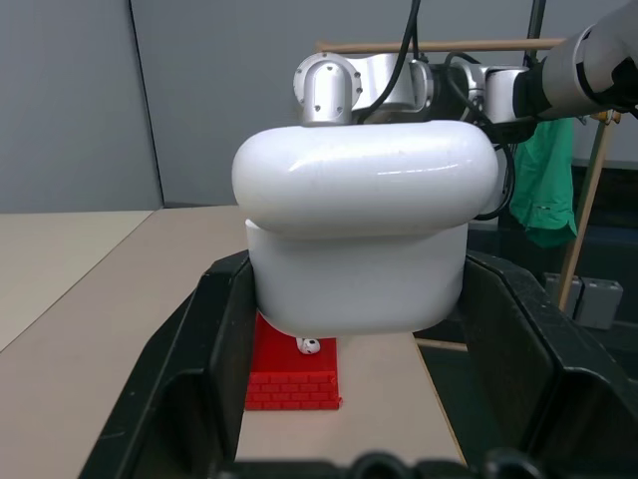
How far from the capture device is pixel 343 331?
9.3 centimetres

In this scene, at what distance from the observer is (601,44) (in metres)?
0.269

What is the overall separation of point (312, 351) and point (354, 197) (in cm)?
26.5

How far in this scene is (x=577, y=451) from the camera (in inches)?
2.36

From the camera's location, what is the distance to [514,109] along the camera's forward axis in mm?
337

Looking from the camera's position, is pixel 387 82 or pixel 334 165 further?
pixel 387 82

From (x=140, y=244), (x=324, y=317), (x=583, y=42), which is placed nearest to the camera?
(x=324, y=317)

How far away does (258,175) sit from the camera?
0.239 ft

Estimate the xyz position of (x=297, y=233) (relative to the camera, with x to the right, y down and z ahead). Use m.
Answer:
(-0.004, -0.002, 0.078)

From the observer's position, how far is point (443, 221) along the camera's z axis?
0.076 metres

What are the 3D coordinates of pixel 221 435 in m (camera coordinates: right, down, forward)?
(-0.017, 0.033, 0.066)

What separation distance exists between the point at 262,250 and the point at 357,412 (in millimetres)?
225

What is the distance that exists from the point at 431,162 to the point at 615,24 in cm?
29.1

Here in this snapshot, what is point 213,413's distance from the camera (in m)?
0.064

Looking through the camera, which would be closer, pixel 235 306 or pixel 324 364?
pixel 235 306

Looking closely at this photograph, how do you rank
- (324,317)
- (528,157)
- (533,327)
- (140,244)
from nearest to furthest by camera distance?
(533,327)
(324,317)
(140,244)
(528,157)

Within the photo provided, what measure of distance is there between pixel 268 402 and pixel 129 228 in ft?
1.589

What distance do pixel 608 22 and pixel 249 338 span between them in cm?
32.9

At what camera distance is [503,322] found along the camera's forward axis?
0.072 meters

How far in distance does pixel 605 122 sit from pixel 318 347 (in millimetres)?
882

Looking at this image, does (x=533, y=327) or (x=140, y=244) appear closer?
(x=533, y=327)

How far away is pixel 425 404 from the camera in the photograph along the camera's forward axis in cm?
27.8

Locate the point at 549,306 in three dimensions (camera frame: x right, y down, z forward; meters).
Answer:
(0.040, 0.011, 0.068)
